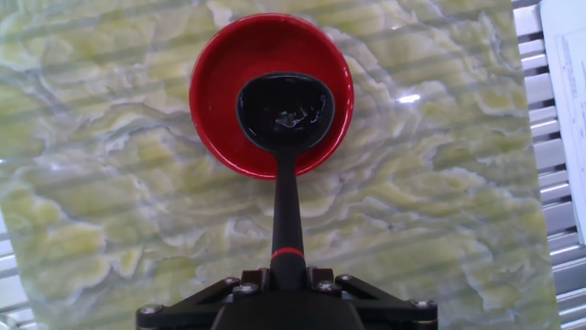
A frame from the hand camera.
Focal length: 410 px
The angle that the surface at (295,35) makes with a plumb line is 27 degrees.
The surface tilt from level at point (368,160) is 0 degrees.
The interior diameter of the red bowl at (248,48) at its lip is 15 cm.
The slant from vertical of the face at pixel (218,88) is 52 degrees.
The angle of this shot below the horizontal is 82 degrees.
